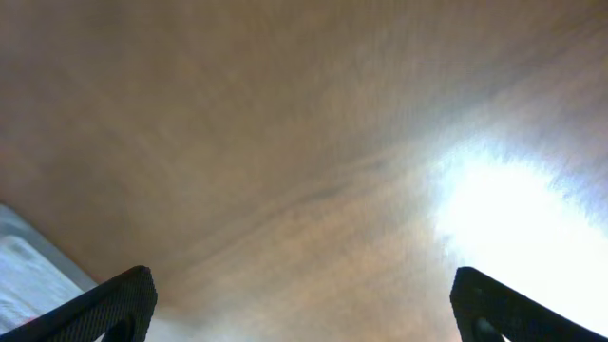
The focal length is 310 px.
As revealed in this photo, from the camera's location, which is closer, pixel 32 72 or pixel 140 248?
pixel 32 72

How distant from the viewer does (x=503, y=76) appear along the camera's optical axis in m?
0.258

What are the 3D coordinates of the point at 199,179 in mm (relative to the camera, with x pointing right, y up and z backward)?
(-97, -9, -292)

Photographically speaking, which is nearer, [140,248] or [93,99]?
[93,99]

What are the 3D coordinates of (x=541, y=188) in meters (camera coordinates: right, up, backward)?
(0.226, -0.018, -0.287)

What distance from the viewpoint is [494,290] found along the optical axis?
0.076 metres

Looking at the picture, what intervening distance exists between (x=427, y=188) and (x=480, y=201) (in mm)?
54

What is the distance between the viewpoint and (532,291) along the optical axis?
32.1 centimetres

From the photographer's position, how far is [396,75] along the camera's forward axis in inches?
10.24

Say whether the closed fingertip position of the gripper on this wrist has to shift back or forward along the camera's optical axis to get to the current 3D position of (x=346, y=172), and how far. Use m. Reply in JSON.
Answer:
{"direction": "forward", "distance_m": 0.192}

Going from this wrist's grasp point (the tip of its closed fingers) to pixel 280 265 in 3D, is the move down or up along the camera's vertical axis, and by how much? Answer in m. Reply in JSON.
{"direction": "down", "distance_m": 0.064}

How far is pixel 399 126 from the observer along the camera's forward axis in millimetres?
273

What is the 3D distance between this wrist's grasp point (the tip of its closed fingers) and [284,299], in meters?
0.259

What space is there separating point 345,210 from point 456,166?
4.33 inches

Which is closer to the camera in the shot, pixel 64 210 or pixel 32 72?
pixel 32 72

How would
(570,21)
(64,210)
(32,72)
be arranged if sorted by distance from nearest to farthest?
1. (570,21)
2. (32,72)
3. (64,210)

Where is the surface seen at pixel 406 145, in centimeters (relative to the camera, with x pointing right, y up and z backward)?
(9.5, 2.2, -27.8)

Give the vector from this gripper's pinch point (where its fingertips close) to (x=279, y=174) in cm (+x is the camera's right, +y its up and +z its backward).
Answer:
(-2.0, 3.1, -19.4)

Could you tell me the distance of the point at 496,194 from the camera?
290 mm

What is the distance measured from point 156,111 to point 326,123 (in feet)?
0.498

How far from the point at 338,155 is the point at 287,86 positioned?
0.249 ft

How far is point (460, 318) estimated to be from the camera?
90 millimetres

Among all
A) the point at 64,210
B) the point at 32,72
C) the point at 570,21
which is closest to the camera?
the point at 570,21

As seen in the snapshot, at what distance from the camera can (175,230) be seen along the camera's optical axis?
1.013 feet

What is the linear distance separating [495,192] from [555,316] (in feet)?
0.857

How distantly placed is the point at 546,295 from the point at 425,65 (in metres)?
0.278

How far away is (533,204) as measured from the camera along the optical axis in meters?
0.292
